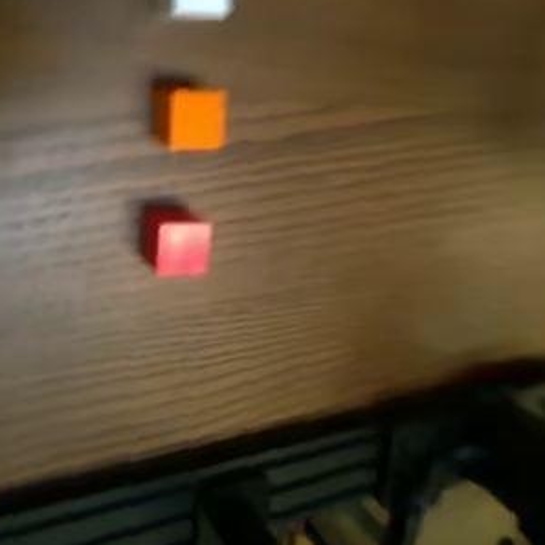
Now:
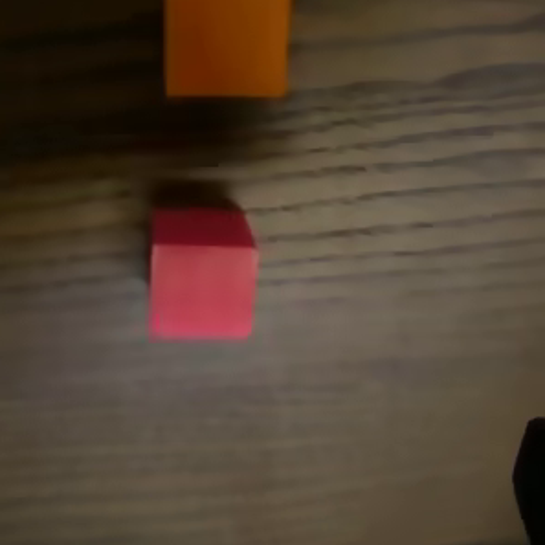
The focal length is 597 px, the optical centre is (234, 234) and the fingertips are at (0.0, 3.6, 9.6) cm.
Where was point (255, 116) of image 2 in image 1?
[197, 159]
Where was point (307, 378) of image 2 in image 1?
[226, 306]
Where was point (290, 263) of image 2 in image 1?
[217, 237]
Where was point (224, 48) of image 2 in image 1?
[197, 127]
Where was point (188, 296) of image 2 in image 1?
[178, 252]
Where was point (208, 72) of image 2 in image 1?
[189, 138]
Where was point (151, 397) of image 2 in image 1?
[140, 325]
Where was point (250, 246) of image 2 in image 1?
[208, 224]
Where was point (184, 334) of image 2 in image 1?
[172, 278]
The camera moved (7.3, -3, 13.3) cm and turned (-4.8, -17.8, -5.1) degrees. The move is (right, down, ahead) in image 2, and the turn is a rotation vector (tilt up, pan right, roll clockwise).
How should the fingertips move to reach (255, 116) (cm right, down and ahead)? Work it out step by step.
In image 1: (197, 159)
Lens distortion: small
With the camera's turn undone = (197, 159) rotated by (4.8, 17.8, 5.1) degrees = (396, 109)
Parallax in x = 396 − 255 = 141 px
Pixels from centre = 396 − 234 = 162 px
Depth = (focal length × move right − pixels from centre × move ahead) / parallax = (597 × 7.3 − 162 × 13.3) / 141 = (4358.1 − 2154.6) / 141 = 2203.5 / 141 = 15.6 cm
Right of the camera = (x − centre x) × depth / focal length = (255 − 234) × 15.6 / 597 = 0.5 cm
Down from the camera = (y − centre y) × depth / focal length = (116 − 234) × 15.6 / 597 = -3.1 cm
Offset = (right, down, depth) − fingertips = (0.5, -3.1, 15.6) − (0.0, 3.6, 9.6) = (0.5, -6.7, 6.0) cm
Between the fingers? no
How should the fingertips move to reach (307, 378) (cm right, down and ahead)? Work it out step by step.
In image 1: (226, 306)
Lens distortion: small
With the camera's turn undone = (226, 306) rotated by (4.8, 17.8, 5.1) degrees = (412, 265)
Parallax in y = 265 − 378 = -113 px
Pixels from centre = 265 − 234 = 31 px
Depth = (focal length × move down − pixels from centre × move ahead) / parallax = (597 × (-3) − 31 × 13.3) / (-113) = (-1791 − 412.3) / (-113) = -2203.3 / (-113) = 19.5 cm
Right of the camera = (x − centre x) × depth / focal length = (307 − 234) × 19.5 / 597 = 2.4 cm
Down from the camera = (y − centre y) × depth / focal length = (378 − 234) × 19.5 / 597 = 4.7 cm
Offset = (right, down, depth) − fingertips = (2.4, 4.7, 19.5) − (0.0, 3.6, 9.6) = (2.4, 1.1, 9.9) cm
Between the fingers? no
